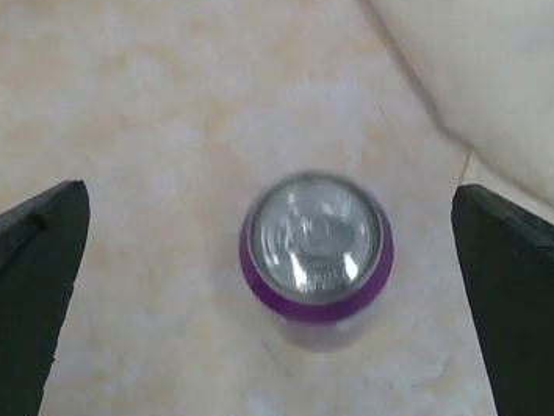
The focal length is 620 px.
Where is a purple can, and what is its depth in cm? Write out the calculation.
Location: (315, 247)
Edge pixels: (262, 301), (381, 208)
Apparent span = sqrt((381 - 262)**2 + (301 - 208)**2) = 151 px
Real span ~ 6.0 cm
Distance from the camera = focal length * real span / apparent span = 620 * 6.0 / 151 = 24.6 cm
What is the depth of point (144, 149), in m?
0.39
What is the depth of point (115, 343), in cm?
33.8
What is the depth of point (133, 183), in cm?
38.3
